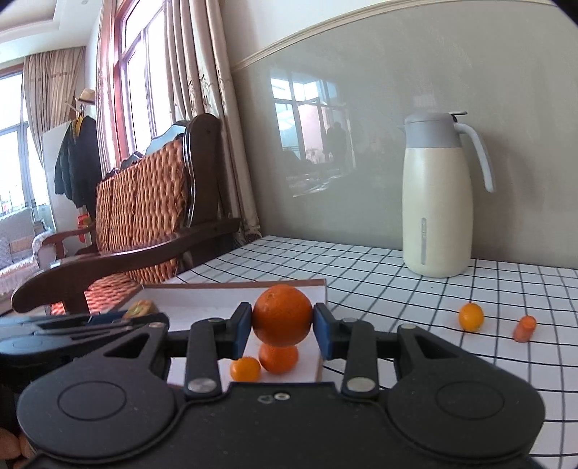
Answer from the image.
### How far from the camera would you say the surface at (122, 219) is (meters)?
About 1.186 m from the camera.

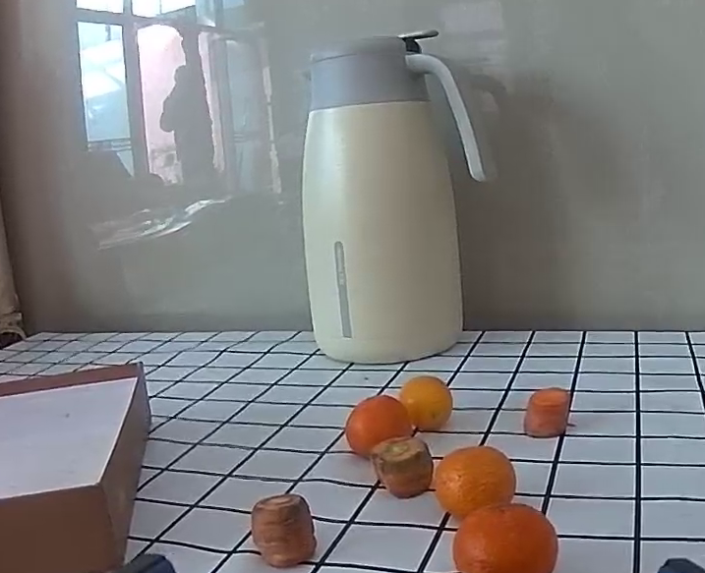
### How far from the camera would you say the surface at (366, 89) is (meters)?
About 0.584 m from the camera.

